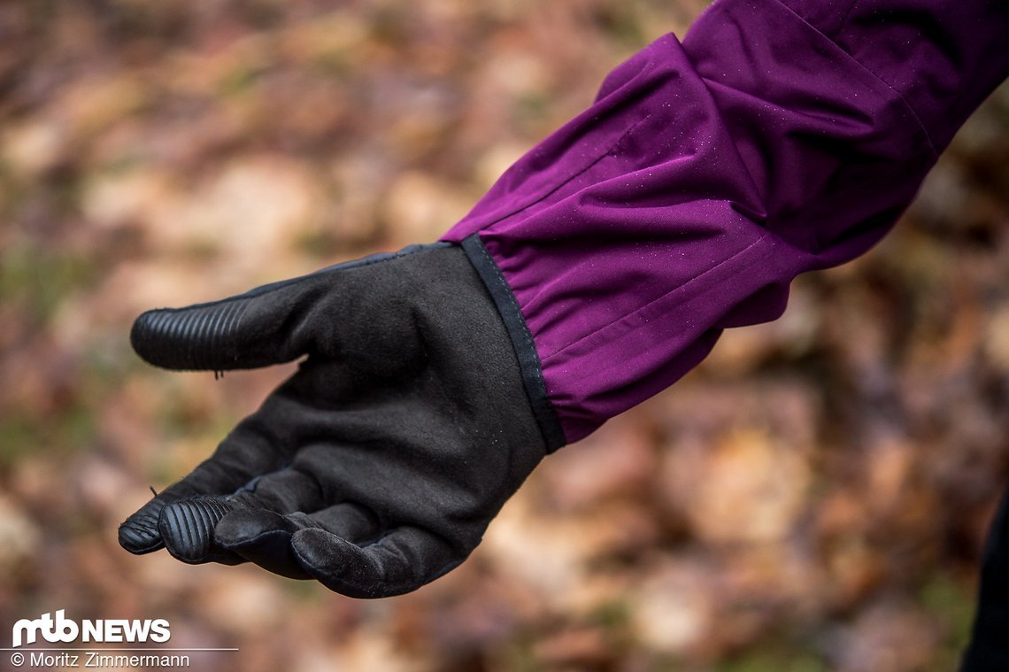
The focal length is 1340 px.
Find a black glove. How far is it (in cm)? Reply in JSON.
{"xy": [350, 425], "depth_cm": 53.6}
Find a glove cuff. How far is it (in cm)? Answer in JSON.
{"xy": [518, 340], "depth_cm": 51.8}
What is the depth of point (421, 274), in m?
0.53
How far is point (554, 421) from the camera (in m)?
0.52
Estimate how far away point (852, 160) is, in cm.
52.7
